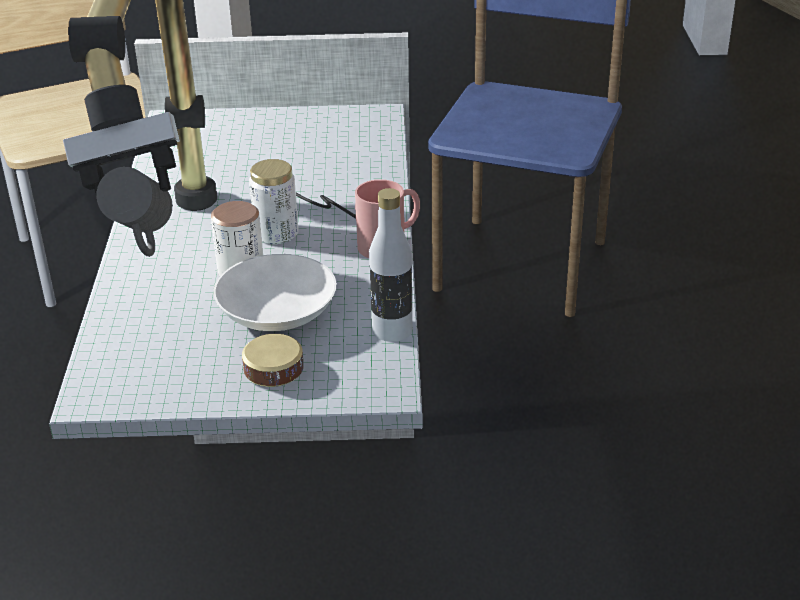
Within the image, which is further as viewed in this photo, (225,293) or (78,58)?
(225,293)

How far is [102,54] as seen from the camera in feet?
4.933

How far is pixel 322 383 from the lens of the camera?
171.0 centimetres

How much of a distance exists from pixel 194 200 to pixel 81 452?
1.061 meters

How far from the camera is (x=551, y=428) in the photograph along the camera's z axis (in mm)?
2949

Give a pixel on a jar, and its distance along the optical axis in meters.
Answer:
(275, 200), 1.955 meters

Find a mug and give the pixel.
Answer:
(135, 204)

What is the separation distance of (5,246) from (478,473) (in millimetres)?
1694

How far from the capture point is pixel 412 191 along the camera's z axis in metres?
1.970

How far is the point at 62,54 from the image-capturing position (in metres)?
4.817

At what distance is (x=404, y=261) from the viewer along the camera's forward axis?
1.715 metres

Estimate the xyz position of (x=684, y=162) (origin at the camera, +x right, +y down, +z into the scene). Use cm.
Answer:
(93.2, -45.0, 401.6)

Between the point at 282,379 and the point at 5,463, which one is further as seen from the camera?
the point at 5,463

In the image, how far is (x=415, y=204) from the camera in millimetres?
1990

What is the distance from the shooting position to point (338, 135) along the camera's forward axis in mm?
2320

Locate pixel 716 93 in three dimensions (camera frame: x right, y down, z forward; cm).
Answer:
(114.4, -74.7, 443.1)

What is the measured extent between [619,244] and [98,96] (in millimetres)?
2357

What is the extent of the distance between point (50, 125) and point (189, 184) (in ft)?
4.505

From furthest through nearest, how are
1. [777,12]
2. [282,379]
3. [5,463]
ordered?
1. [777,12]
2. [5,463]
3. [282,379]
